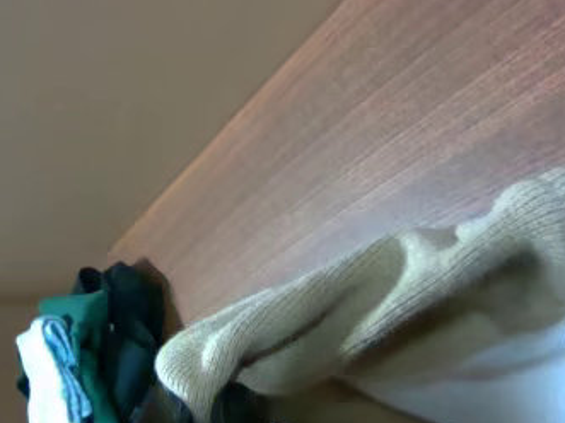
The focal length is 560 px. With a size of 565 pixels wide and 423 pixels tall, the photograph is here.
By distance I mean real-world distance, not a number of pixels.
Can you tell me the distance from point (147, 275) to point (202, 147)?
8.09 inches

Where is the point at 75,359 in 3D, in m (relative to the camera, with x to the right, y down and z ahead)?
(-0.236, 0.169, 0.613)

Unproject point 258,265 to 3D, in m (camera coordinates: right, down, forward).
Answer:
(-0.025, 0.051, 0.535)

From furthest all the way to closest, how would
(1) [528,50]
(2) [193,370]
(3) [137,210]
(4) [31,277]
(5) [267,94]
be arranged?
1. (4) [31,277]
2. (3) [137,210]
3. (5) [267,94]
4. (1) [528,50]
5. (2) [193,370]

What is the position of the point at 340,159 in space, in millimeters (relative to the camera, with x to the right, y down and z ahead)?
(45, -42, 457)

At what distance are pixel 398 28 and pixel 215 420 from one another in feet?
1.295

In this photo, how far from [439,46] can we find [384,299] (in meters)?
0.315

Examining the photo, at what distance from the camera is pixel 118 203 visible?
71.1cm

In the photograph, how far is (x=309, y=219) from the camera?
1.581ft

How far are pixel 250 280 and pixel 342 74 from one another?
214 millimetres

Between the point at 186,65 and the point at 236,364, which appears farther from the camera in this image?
the point at 186,65

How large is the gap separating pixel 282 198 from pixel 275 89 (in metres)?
0.108

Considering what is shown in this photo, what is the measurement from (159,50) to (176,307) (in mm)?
318

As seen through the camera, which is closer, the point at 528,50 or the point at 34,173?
the point at 528,50

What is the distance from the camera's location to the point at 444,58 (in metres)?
0.386

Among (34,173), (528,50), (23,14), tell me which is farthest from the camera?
(34,173)

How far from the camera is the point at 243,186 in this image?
1.847ft

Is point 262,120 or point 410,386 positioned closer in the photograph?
point 410,386

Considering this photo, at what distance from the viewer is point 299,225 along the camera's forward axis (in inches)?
19.34

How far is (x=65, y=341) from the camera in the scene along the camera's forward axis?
2.034 feet

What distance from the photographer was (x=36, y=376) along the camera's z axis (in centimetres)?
63.5

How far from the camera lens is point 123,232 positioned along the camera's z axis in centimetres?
79.1

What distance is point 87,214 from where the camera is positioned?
0.717m
